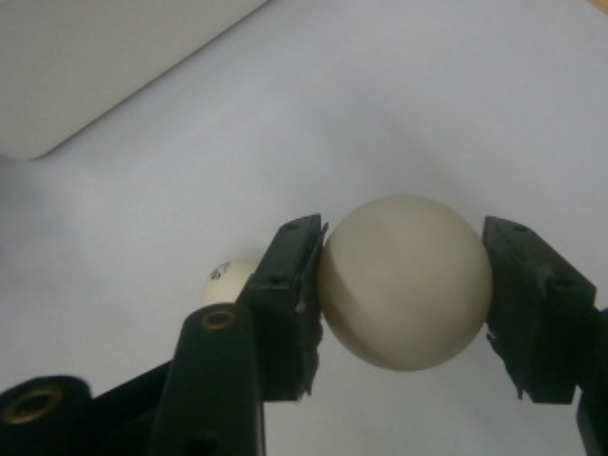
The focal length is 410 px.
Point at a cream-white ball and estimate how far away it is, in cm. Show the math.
Location: (405, 282)
Endpoints: (405, 196), (405, 371)
Apparent size = 371 - 196 = 175 px
True size ≈ 3.9 cm
Distance = focal length × true size / apparent size = 410 × 3.9 / 175 = 9.1 cm
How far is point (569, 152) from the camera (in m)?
0.258
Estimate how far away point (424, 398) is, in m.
0.217
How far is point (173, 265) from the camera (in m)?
0.236
